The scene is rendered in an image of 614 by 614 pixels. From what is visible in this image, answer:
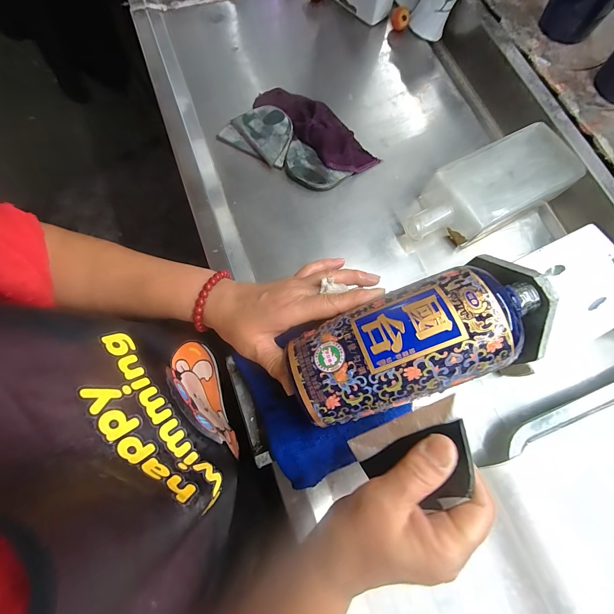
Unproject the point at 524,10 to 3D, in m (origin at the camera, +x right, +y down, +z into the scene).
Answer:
(0.334, -0.455, 0.473)

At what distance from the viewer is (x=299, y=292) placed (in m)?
0.265

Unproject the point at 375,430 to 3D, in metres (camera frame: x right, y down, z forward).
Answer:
(0.052, 0.094, 0.233)

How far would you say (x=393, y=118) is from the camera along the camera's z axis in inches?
17.35

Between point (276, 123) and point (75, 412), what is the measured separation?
0.385 meters

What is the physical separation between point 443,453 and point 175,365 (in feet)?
0.747

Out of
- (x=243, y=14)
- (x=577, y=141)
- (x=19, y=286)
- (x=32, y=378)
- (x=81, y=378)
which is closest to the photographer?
(x=32, y=378)

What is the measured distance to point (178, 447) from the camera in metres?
0.215

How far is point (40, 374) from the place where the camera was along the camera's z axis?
17.2 cm

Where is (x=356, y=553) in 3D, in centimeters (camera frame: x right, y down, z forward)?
(2.9, 14.5, 18.1)

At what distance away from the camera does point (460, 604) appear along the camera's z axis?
0.888 ft

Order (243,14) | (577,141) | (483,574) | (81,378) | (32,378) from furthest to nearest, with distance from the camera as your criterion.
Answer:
1. (243,14)
2. (577,141)
3. (483,574)
4. (81,378)
5. (32,378)

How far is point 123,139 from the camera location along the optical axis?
1180mm

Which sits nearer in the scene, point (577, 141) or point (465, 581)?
point (465, 581)

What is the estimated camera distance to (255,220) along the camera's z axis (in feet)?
1.245

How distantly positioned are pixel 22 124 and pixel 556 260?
1.893 metres

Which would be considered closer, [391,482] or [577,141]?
[391,482]

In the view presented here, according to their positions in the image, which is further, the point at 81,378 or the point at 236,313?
the point at 236,313

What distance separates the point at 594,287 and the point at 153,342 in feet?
1.442

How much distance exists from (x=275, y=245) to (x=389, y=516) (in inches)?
11.35

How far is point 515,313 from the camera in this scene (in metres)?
0.234

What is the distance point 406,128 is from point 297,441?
1.427ft

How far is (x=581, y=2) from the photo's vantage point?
1.382 ft
